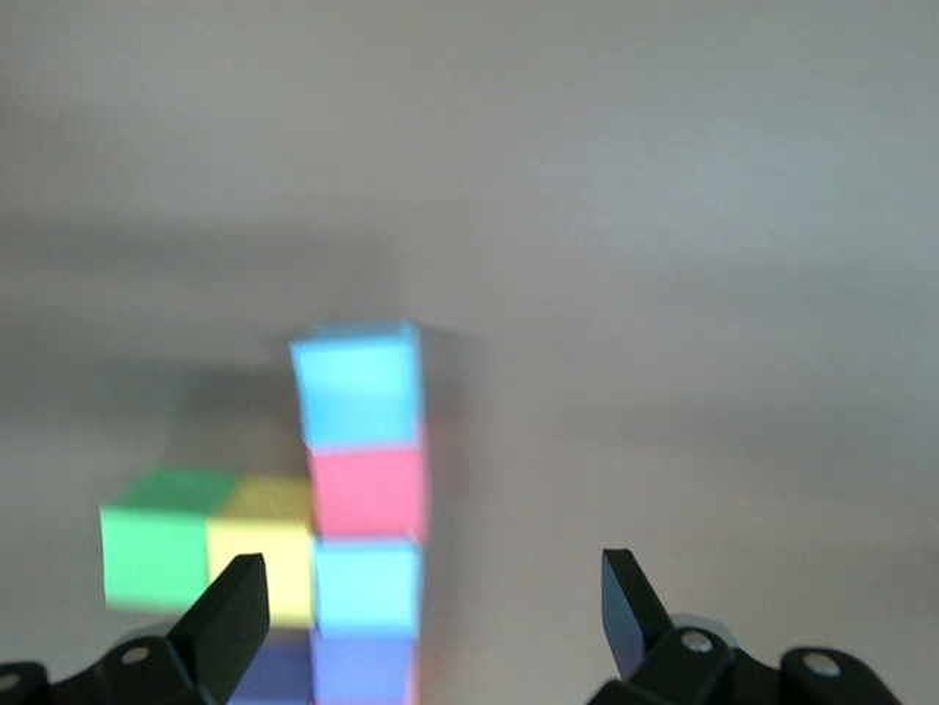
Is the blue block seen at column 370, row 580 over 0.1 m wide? No
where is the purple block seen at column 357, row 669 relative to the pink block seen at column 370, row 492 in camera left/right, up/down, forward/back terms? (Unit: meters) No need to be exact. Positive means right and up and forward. -0.01, -0.11, +0.02
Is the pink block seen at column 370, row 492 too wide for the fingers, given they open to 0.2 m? No
